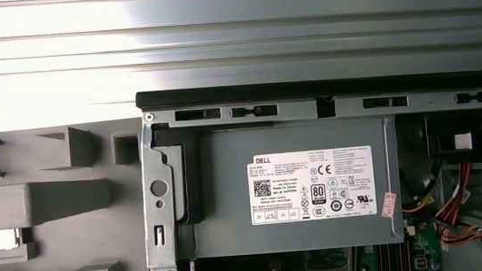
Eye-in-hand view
What is the longest dimension of the white label seen at (314, 184)? Report lengths in m. No need to be exact.
Answer:
~0.08 meters
the white label seen at (314, 184), width
Report lengths in m. No need to be exact.
Answer:
~0.04 meters
Depth comparison between the small pink sticker seen at (389, 205) and the grey block seen at (80, 153): which is farther?
Answer:
the grey block
